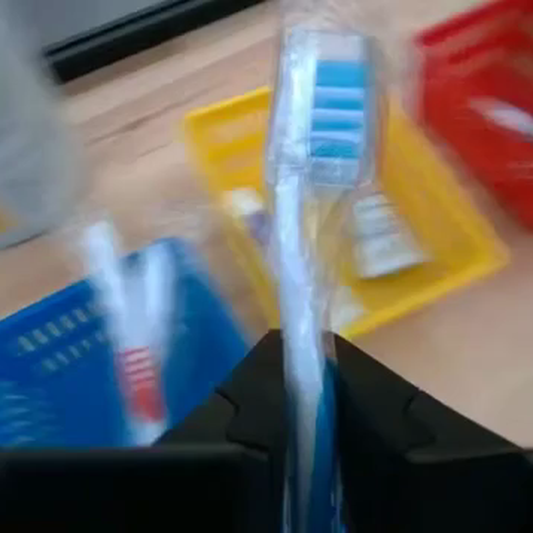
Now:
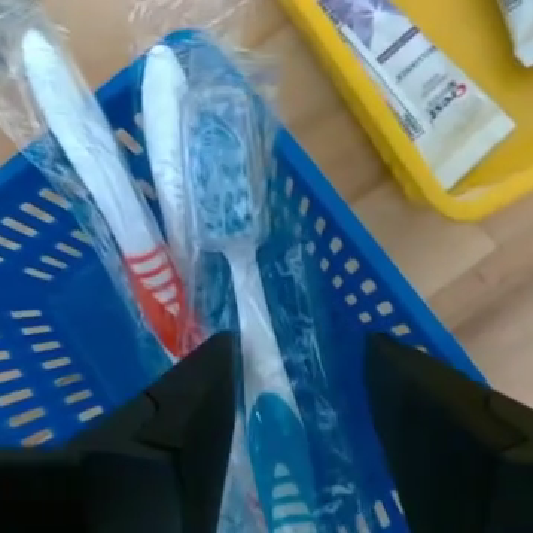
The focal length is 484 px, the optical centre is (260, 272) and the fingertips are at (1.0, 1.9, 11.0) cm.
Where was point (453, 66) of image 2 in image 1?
[333, 273]
